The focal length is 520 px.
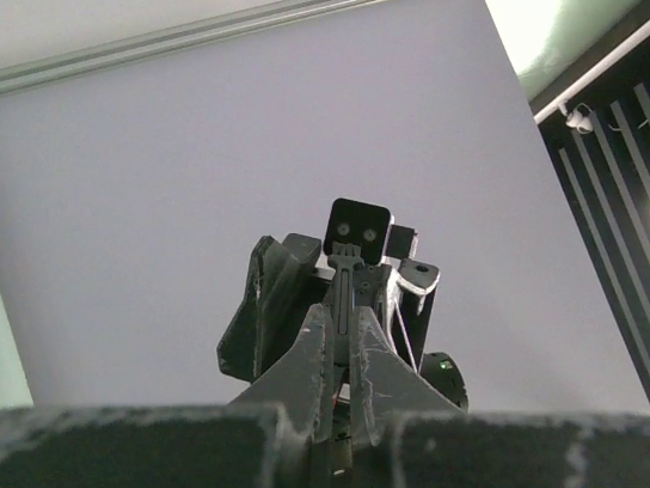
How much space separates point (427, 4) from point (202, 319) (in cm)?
69.9

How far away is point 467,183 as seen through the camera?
0.899 m

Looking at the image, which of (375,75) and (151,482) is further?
(375,75)

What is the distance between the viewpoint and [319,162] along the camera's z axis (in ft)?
2.907

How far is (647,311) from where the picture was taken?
2717mm

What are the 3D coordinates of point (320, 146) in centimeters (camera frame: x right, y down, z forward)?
(-0.6, -16.7, 89.1)

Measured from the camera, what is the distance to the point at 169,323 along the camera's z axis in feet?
2.671

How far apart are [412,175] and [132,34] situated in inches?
20.32

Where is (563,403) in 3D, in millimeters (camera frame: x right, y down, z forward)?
(402, 269, 836)

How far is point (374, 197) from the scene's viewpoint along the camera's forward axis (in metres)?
0.879

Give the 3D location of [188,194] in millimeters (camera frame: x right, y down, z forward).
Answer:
(-222, -81, 854)

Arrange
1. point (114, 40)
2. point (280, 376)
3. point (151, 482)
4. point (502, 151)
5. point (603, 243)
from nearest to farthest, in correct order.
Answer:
point (151, 482) < point (280, 376) < point (114, 40) < point (502, 151) < point (603, 243)

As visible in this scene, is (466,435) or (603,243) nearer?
(466,435)

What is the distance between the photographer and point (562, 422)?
33mm

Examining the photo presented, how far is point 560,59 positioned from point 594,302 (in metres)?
2.228

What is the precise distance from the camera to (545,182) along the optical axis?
2.994ft

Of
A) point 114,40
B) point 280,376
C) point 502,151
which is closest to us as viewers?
point 280,376

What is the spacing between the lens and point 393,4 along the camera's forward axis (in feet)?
3.125

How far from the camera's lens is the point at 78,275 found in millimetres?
813

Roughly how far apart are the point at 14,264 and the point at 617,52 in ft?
8.818

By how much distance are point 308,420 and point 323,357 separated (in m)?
0.032

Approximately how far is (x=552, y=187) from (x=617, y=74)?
6.942 ft
